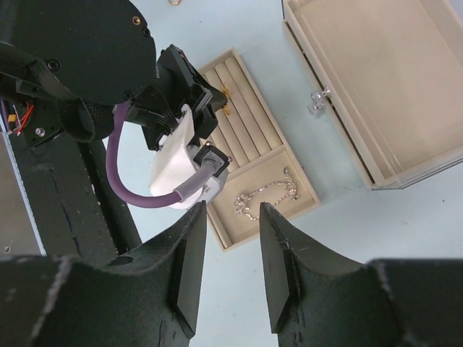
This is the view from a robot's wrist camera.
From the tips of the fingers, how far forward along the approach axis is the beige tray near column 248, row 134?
The beige tray near column 248, row 134 is 18.9 centimetres ahead.
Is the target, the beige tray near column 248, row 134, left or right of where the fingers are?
I'm going with right.
